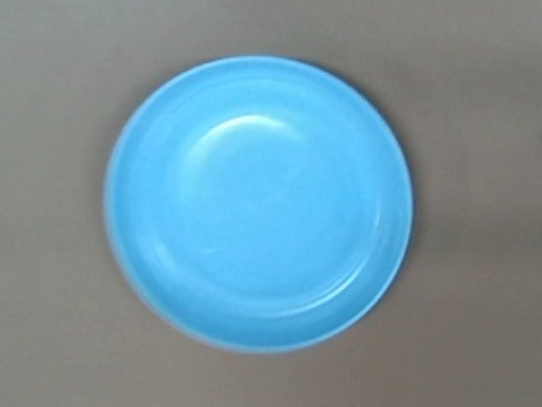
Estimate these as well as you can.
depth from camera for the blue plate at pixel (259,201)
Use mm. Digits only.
483
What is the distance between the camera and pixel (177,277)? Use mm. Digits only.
496
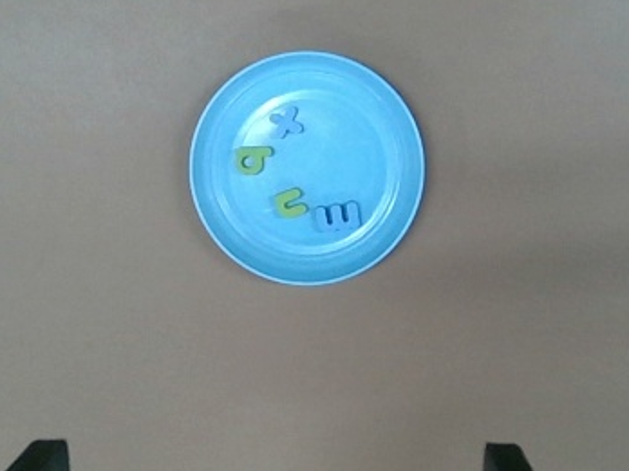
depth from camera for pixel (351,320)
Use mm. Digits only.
643
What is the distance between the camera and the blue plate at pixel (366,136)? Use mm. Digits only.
607
